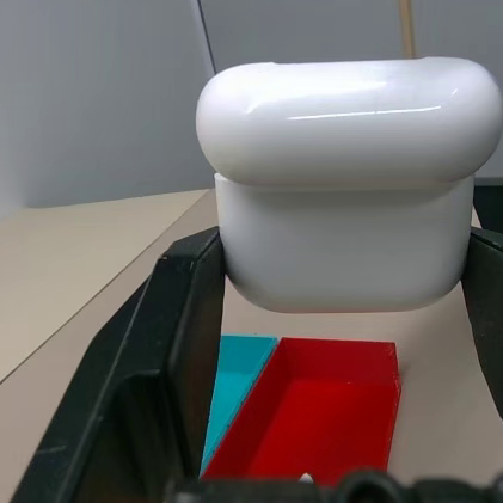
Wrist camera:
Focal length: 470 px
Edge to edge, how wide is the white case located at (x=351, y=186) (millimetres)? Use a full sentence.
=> Side to side, the width of the white case located at (x=351, y=186) is about 47 mm.
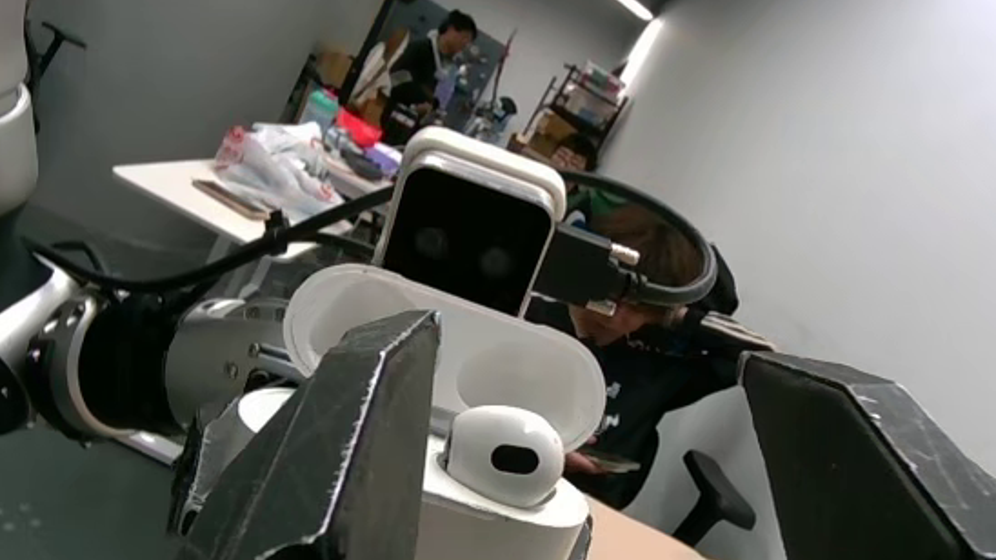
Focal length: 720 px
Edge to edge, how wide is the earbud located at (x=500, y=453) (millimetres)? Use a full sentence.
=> Side to side, the width of the earbud located at (x=500, y=453) is about 23 mm.
